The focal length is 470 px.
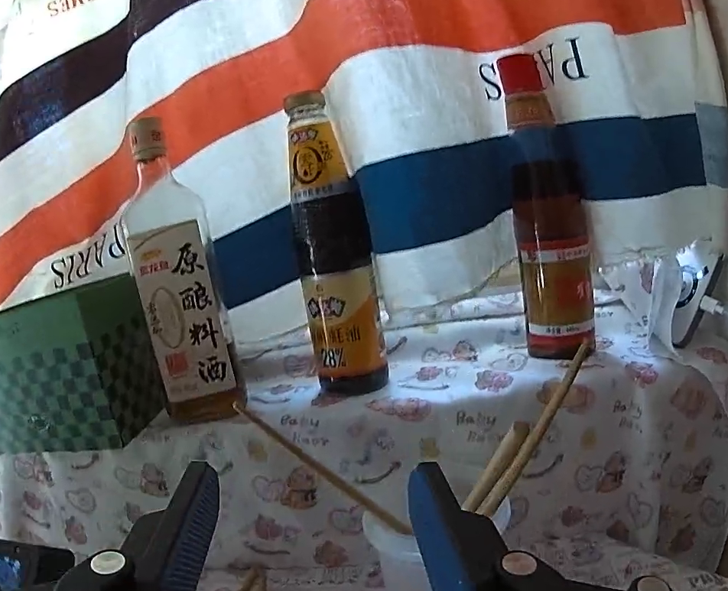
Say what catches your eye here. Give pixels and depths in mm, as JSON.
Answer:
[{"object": "green checkered box", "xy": [62, 362], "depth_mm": 314}, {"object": "cup", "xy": [395, 555], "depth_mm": 251}]

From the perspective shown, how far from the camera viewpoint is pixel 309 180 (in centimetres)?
34.9

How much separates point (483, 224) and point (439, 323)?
13.2 centimetres

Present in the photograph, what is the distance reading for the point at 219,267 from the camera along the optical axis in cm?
40.3

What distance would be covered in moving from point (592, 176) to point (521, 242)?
0.274 feet

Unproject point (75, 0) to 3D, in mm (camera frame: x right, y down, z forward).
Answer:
(-273, -310, 336)

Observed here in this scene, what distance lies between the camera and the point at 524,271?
1.240 ft

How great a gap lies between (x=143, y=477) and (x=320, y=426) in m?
0.17

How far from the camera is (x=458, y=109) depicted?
33.1cm

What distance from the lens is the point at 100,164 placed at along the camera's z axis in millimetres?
412

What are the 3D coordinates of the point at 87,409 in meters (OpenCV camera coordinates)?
(-0.221, 0.088, 0.322)

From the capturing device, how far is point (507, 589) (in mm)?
68

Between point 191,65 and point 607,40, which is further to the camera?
point 191,65

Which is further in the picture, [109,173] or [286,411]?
[109,173]

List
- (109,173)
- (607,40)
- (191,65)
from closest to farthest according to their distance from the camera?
(607,40)
(191,65)
(109,173)

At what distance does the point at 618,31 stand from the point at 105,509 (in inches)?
25.12

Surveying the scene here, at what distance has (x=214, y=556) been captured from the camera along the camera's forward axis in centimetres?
36.2

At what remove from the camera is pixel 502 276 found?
481 mm
